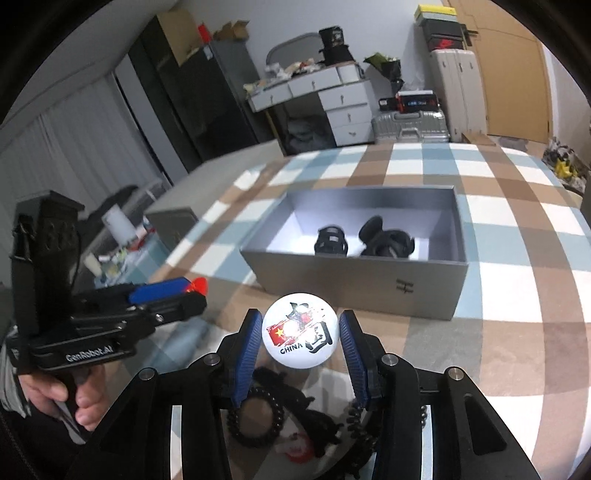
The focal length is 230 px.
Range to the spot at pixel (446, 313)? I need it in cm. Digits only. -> 14.3
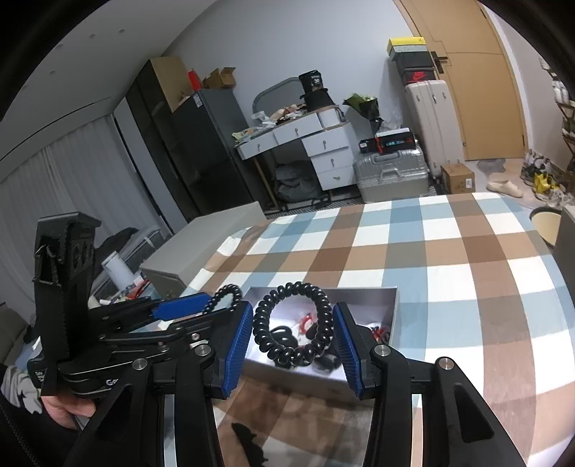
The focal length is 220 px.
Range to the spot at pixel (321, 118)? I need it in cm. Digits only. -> 139.7
